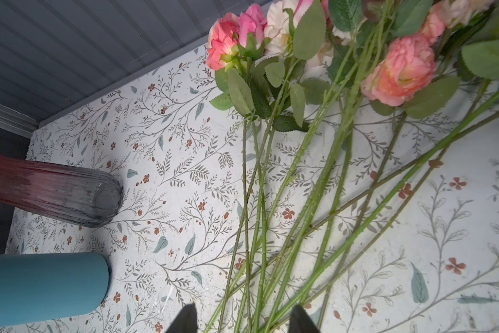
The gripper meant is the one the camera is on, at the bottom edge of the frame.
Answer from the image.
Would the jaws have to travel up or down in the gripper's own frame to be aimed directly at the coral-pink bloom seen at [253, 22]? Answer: up
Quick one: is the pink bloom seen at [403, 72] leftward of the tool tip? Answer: no
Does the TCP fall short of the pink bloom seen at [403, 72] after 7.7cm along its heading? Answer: yes
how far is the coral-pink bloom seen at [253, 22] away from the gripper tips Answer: 14.2in
